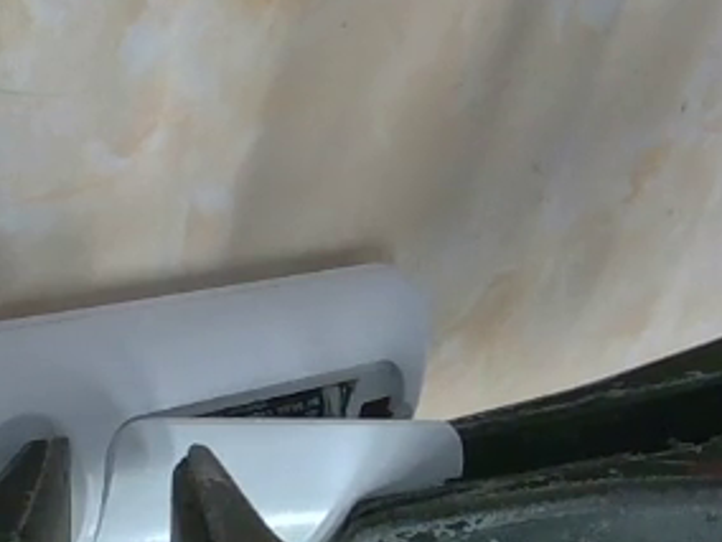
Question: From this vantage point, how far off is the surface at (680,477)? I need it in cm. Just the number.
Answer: 16.4

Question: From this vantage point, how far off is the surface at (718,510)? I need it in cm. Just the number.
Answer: 16.5

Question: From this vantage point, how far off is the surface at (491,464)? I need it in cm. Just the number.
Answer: 18.3

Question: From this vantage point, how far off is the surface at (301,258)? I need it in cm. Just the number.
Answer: 19.3

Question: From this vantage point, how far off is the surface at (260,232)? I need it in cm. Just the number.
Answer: 18.2

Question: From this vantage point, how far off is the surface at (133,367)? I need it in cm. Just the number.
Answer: 15.3

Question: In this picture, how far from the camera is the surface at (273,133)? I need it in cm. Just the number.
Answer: 17.4

